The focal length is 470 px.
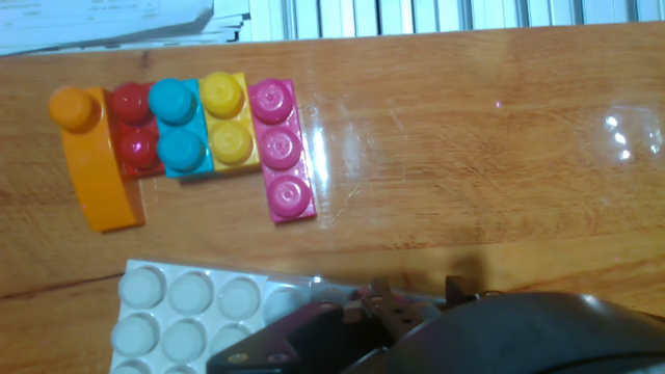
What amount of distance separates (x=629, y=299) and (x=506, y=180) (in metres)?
0.131

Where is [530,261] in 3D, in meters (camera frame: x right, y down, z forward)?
(0.145, 0.055, 0.359)

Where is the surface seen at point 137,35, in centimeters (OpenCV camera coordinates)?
(-14.8, -11.3, 34.6)

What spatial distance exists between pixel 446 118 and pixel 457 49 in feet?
0.181

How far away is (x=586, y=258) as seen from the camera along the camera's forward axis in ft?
1.182

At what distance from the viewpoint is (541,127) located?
0.364 m

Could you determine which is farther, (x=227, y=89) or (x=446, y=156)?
(x=446, y=156)

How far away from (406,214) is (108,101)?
0.735 feet

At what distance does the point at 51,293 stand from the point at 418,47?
326 mm

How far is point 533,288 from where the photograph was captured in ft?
1.172

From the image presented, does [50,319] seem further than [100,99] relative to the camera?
Yes

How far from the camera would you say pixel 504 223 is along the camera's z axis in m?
0.359

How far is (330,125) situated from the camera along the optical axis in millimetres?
356

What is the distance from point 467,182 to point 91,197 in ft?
0.875

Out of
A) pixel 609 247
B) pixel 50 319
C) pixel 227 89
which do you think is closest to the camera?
pixel 227 89

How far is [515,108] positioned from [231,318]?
26.0cm

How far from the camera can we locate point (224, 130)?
29.6 cm

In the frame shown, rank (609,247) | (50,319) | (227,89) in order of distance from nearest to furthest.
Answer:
(227,89)
(50,319)
(609,247)

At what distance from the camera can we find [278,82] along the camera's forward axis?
300 mm

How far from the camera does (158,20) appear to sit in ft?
1.127

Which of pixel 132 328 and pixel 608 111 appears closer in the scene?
pixel 132 328

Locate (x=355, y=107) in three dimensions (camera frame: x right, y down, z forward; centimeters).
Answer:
(1.3, -6.2, 35.8)

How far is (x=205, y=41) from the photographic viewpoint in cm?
35.5
